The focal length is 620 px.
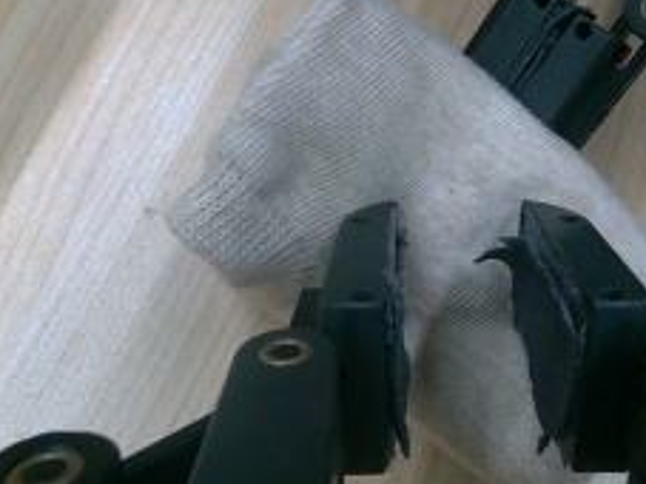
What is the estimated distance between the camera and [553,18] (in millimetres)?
101

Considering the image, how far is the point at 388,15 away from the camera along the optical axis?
8.8 centimetres

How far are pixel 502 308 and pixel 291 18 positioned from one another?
0.323 ft

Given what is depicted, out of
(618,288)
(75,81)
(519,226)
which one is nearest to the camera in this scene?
(618,288)

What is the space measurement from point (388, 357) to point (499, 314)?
1.05 inches

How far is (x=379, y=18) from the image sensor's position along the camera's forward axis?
8.8cm

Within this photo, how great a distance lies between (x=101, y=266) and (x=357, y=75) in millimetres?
78

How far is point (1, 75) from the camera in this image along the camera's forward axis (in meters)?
0.155

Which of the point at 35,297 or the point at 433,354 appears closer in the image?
the point at 433,354

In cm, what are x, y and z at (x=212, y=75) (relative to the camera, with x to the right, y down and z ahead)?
(-2.5, -3.9, 15.3)

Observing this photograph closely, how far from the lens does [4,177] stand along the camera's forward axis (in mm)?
146

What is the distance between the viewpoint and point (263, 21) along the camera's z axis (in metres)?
0.158

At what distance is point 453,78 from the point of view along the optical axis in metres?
0.091

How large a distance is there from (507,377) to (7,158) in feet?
0.389

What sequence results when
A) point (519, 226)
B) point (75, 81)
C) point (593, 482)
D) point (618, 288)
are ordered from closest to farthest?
point (618, 288)
point (519, 226)
point (593, 482)
point (75, 81)

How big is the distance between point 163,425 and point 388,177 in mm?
71

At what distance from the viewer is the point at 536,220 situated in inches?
3.41

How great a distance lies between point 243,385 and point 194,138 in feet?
0.300

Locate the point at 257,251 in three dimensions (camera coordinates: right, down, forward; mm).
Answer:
(-9, 2, 92)

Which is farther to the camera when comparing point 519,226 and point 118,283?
point 118,283

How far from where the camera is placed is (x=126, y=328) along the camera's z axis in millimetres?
134

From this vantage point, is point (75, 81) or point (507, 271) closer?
point (507, 271)

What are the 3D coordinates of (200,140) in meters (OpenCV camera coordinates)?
(-0.027, -0.023, 0.148)
